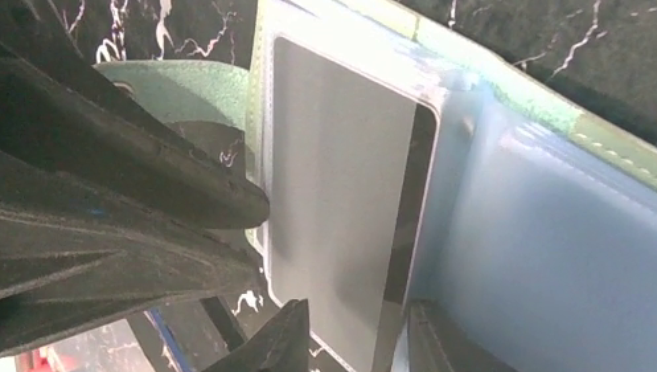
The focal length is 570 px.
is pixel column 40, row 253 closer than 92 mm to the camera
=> no
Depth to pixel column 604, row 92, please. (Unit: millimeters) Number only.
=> 100
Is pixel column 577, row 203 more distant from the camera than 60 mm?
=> yes
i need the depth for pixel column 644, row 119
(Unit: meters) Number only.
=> 0.096
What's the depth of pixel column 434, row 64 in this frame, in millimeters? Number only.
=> 121
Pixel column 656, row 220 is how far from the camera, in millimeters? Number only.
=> 94
